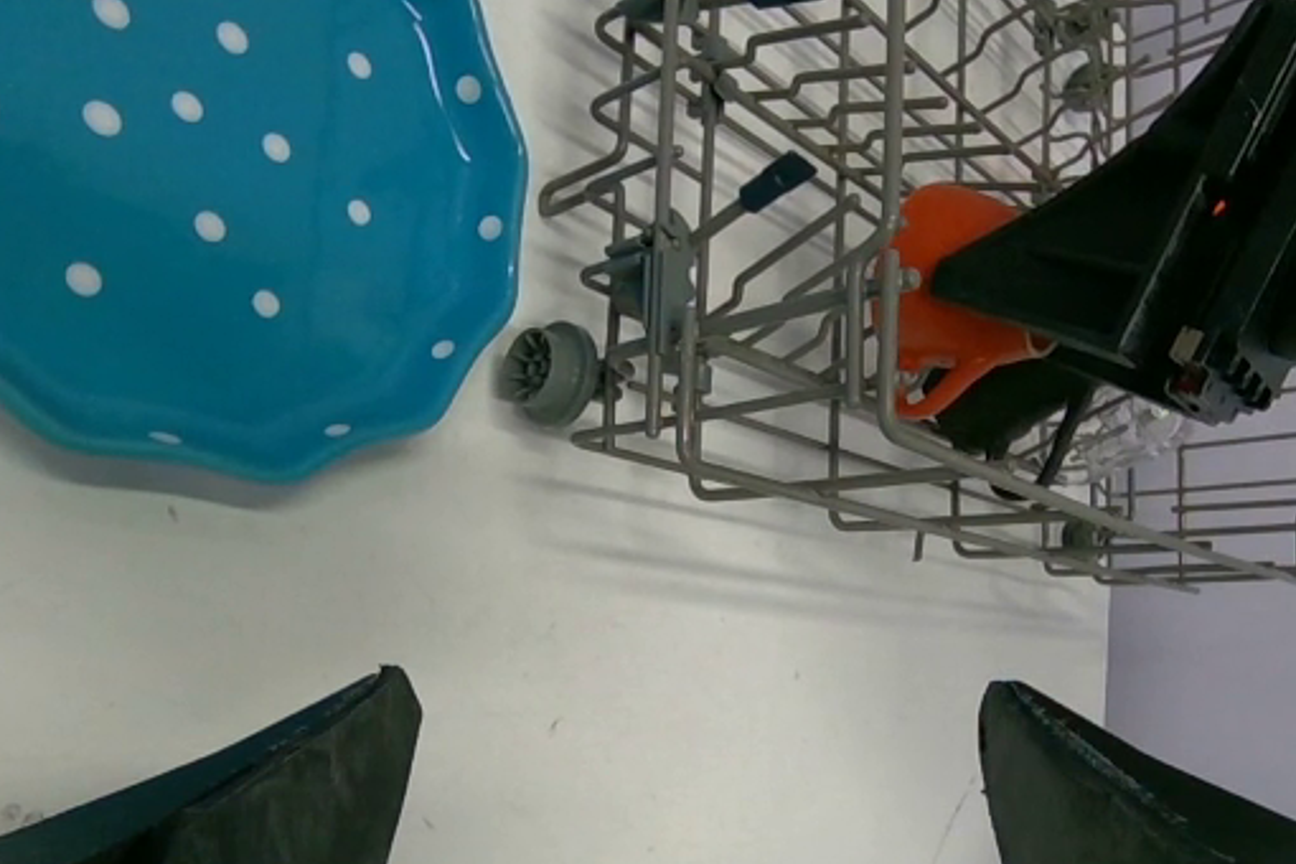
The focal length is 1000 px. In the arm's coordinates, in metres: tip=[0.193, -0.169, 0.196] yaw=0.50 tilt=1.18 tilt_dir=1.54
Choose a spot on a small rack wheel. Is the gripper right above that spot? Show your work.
Small rack wheel: at (552, 367)
Where the gripper would land: (177, 656)
Offset right in the picture ≈ 0.097 m
Offset up in the picture ≈ 0.093 m
Picture right, in the arm's axes = (cos(yaw), sin(yaw)) = (cos(0.50), sin(0.50)) = (0.878, 0.479)
Picture up, in the arm's axes = (-sin(yaw), cos(yaw)) = (-0.479, 0.878)
Move = offset right × picture right + offset up × picture up = 0.097 × (0.878, 0.479) + 0.093 × (-0.479, 0.878) = (0.041, 0.128) m
Goal = tip + move = (0.193, -0.169) + (0.041, 0.128) = (0.234, -0.041) m
Distance to move = √(0.041² + 0.128²) = 0.134 m
Lined up (within 0.02 m)? 0.134 ≥ 0.02, so no
